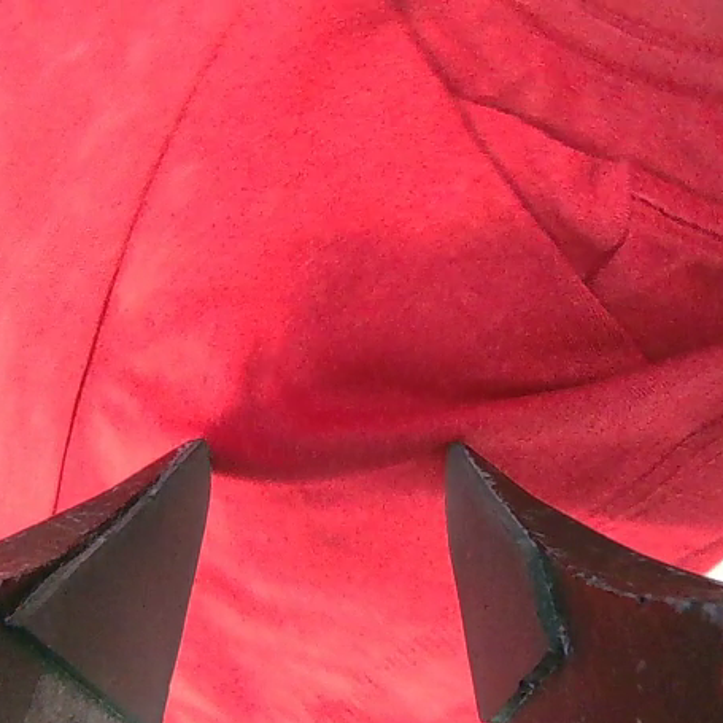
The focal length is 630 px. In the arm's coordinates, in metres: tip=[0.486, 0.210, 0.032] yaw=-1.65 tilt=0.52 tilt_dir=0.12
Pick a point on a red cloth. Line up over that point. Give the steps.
Red cloth: pixel (336, 239)
Going straight down, the gripper lands at: (325, 453)
Error right in the picture ≈ 0.002 m
Error up in the picture ≈ 0.049 m
Picture right, in the arm's axes = (cos(yaw), sin(yaw)) = (cos(-1.65), sin(-1.65)) = (-0.079, -0.997)
Picture up, in the arm's axes = (-sin(yaw), cos(yaw)) = (0.997, -0.079)
Move = error right · picture right + error up · picture up = 0.002 · (-0.079, -0.997) + 0.049 · (0.997, -0.079) = (0.049, -0.006) m
Target = tip + move = (0.486, 0.210) + (0.049, -0.006) = (0.535, 0.204) m
Length of the move = √(0.049² + (-0.006)²) = 0.049 m
Lined up to begin with (within 0.02 m)? 0.049 ≥ 0.02, so no
